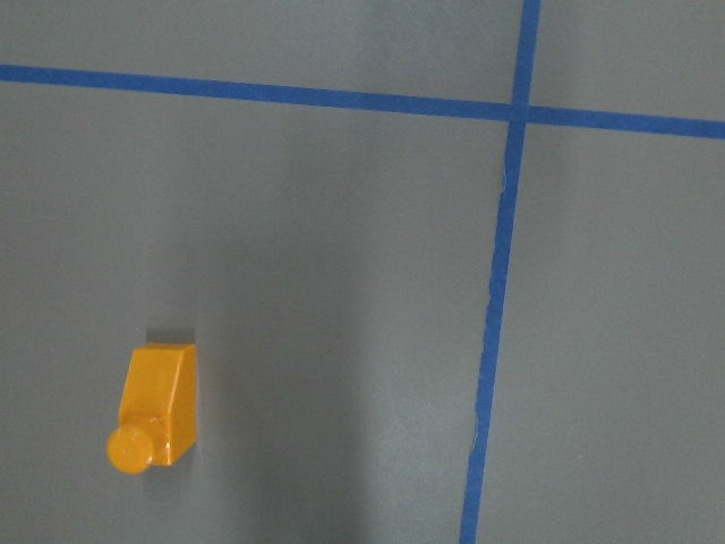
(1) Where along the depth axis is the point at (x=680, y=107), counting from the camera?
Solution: 11.9 inches.
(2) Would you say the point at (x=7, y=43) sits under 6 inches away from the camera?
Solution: No.
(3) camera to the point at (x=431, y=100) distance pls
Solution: 12.2 inches.
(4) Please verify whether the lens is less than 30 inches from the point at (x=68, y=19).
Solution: Yes.
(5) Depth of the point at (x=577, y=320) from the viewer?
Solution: 12.4 inches.
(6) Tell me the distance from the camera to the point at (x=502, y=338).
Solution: 12.5 inches.
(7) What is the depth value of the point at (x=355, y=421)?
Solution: 12.9 inches.
